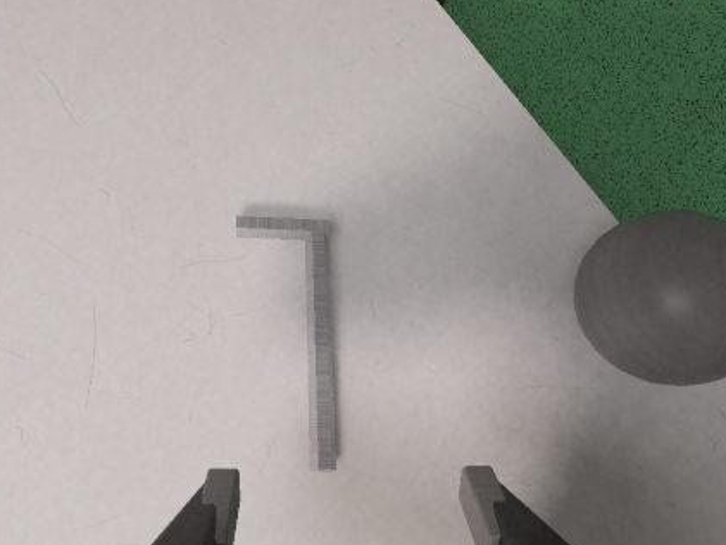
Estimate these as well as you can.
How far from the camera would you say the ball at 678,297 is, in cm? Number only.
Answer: 16.0
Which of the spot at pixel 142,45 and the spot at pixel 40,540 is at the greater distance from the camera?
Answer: spot at pixel 142,45
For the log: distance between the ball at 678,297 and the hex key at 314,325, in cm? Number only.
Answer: 10.5
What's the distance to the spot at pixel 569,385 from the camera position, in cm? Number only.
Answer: 19.8
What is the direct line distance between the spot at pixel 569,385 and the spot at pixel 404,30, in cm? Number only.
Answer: 16.1
